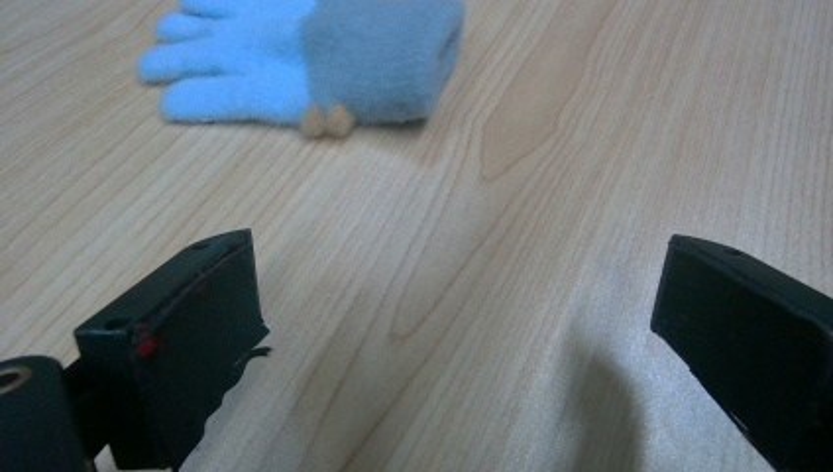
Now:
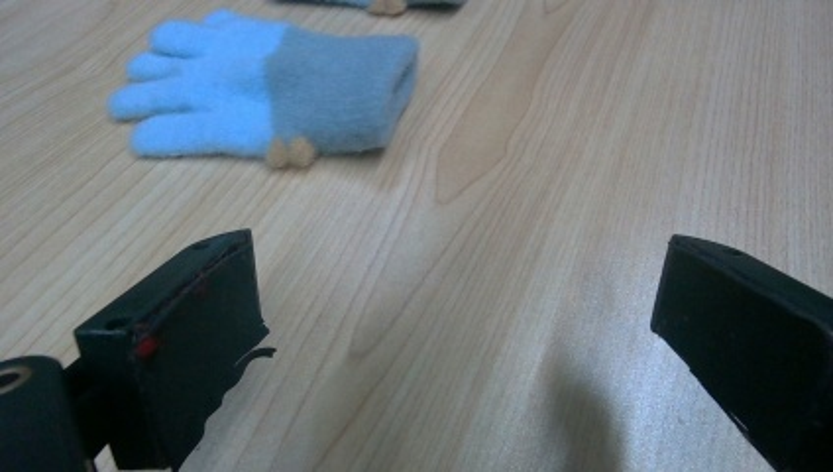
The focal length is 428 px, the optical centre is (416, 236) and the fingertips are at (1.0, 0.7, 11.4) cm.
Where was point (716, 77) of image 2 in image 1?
[789, 52]
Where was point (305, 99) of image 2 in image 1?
[344, 64]
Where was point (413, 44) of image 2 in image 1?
[460, 7]
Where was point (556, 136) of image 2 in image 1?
[611, 112]
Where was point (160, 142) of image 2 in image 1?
[190, 107]
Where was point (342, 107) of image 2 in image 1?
[384, 74]
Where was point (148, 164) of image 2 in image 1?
[178, 129]
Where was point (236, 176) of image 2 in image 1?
[270, 144]
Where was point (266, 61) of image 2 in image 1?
[302, 23]
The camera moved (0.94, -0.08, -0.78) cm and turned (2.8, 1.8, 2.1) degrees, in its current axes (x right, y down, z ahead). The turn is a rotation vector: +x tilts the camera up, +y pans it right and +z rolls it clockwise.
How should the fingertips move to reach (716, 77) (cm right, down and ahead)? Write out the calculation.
Match in image 1: (789, 52)
Lens distortion: small
Corrected for the turn = (789, 52) rotated by (-2.8, -1.8, -2.1) degrees = (753, 68)
Shift in x = 753 - 716 = 37 px
Pixels from centre = 753 - 416 = 337 px
Depth = (focal length × move right - pixels from centre × move ahead) / shift = (428 × 0.94 - 337 × (-0.78)) / 37 = (402.32 - (-262.86)) / 37 = 665.18 / 37 = 18.0 cm
Right of the camera = (x - centre x) × depth / focal length = (716 - 416) × 18.0 / 428 = 12.6 cm
Down from the camera = (y - centre y) × depth / focal length = (77 - 236) × 18.0 / 428 = -6.7 cm
Offset = (right, down, depth) - fingertips = (12.6, -6.7, 18.0) - (1.0, 0.7, 11.4) = (11.6, -7.4, 6.6) cm
Between the fingers? no
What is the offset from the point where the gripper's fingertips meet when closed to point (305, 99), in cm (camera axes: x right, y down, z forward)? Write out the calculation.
Match in image 1: (344, 64)
Lens distortion: small
Corrected for the turn = (344, 64) rotated by (-2.8, -1.8, -2.1) degrees = (326, 90)
Shift in x = 326 - 305 = 21 px
Pixels from centre = 326 - 416 = -90 px
Depth = (focal length × move right - pixels from centre × move ahead) / shift = (428 × 0.94 - (-90) × (-0.78)) / 21 = (402.32 - 70.2) / 21 = 332.12 / 21 = 15.8 cm
Right of the camera = (x - centre x) × depth / focal length = (305 - 416) × 15.8 / 428 = -4.1 cm
Down from the camera = (y - centre y) × depth / focal length = (99 - 236) × 15.8 / 428 = -5.1 cm
Offset = (right, down, depth) - fingertips = (-4.1, -5.1, 15.8) - (1.0, 0.7, 11.4) = (-5.1, -5.8, 4.4) cm
Between the fingers? no
